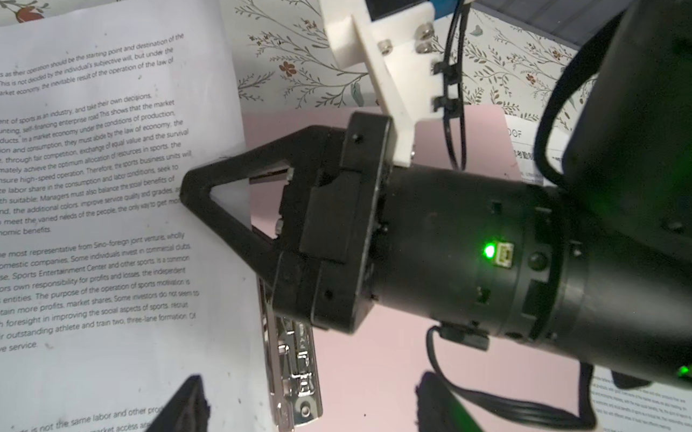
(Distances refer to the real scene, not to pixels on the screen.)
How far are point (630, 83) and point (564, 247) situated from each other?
1.97 inches

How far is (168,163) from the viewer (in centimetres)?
18.9

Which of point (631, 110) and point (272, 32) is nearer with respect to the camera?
point (631, 110)

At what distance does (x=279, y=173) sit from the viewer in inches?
6.48

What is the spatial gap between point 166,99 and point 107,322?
0.117 m

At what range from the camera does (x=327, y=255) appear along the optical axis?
0.114m

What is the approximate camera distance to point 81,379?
0.180 metres

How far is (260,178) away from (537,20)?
22.76 inches

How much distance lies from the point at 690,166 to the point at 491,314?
0.216ft

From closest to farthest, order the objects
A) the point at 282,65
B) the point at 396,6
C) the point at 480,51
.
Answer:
the point at 396,6 < the point at 282,65 < the point at 480,51

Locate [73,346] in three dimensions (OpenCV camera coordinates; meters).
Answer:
(-0.143, 0.064, 0.181)

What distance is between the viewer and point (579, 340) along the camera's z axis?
0.418 feet

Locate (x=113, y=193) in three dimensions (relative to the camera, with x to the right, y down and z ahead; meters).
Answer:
(-0.131, -0.012, 0.191)

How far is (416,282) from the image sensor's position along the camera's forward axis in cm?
13.4

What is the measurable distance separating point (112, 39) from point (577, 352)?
0.889 feet

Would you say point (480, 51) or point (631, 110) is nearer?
point (631, 110)

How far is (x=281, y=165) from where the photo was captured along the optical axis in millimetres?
153

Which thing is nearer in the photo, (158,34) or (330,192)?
(330,192)

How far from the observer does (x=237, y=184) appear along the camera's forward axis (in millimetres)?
172

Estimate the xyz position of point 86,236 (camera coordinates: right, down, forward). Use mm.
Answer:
(-144, 11, 189)

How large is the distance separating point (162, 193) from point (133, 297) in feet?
0.178

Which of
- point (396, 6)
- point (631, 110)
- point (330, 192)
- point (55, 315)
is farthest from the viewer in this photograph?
point (55, 315)

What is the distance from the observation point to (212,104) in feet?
0.606
